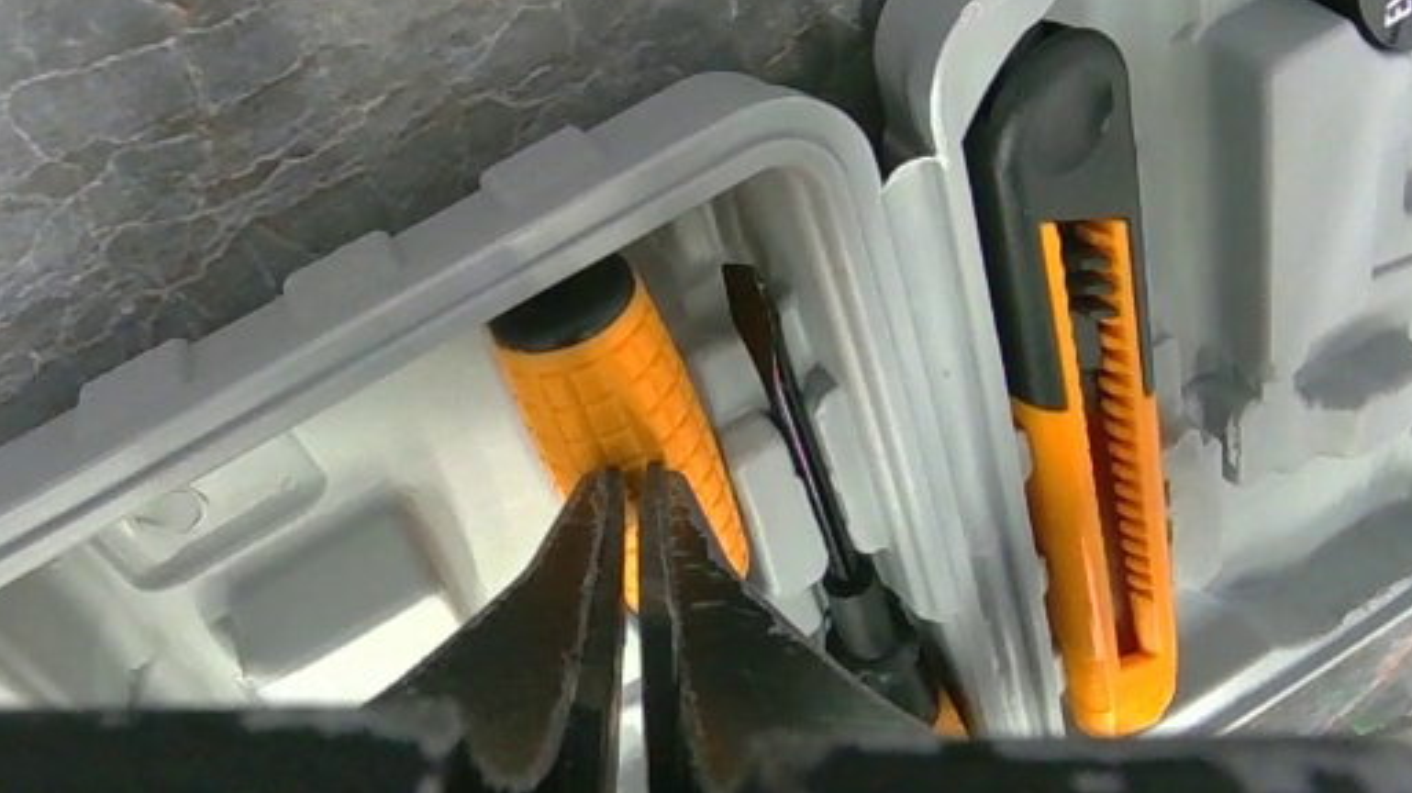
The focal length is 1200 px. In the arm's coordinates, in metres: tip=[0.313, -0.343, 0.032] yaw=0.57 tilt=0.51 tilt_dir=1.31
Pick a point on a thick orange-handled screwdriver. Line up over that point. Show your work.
Thick orange-handled screwdriver: pixel (590, 359)
Where the gripper would land: (562, 387)
Offset right in the image ≈ -0.007 m, after correcting for the viewing angle (in raw pixels, the point is right of the landing spot)
Offset up in the image ≈ 0.025 m
Image right, in the arm's axes = (cos(yaw), sin(yaw)) = (cos(0.57), sin(0.57)) = (0.842, 0.540)
Image up, in the arm's axes = (-sin(yaw), cos(yaw)) = (-0.540, 0.842)
Move = offset right * image right + offset up * image up = -0.007 * (0.842, 0.540) + 0.025 * (-0.540, 0.842) = (-0.019, 0.017) m
New position = tip + move = (0.313, -0.343) + (-0.019, 0.017) = (0.294, -0.326) m
Length of the move = sqrt((-0.019)^2 + 0.017^2) = 0.025 m
Lined up already (within 0.02 m)? 0.025 >= 0.02, so no
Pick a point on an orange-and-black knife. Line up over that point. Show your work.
Orange-and-black knife: pixel (1052, 144)
Where the gripper would land: (562, 387)
Offset right in the image ≈ 0.059 m
Offset up in the image ≈ 0.036 m
Image right, in the arm's axes = (cos(yaw), sin(yaw)) = (cos(0.57), sin(0.57)) = (0.842, 0.540)
Image up, in the arm's axes = (-sin(yaw), cos(yaw)) = (-0.540, 0.842)
Move = offset right * image right + offset up * image up = 0.059 * (0.842, 0.540) + 0.036 * (-0.540, 0.842) = (0.030, 0.062) m
New position = tip + move = (0.313, -0.343) + (0.030, 0.062) = (0.343, -0.281) m
Length of the move = sqrt(0.030^2 + 0.062^2) = 0.069 m
Lined up already (within 0.02 m)? 0.069 >= 0.02, so no
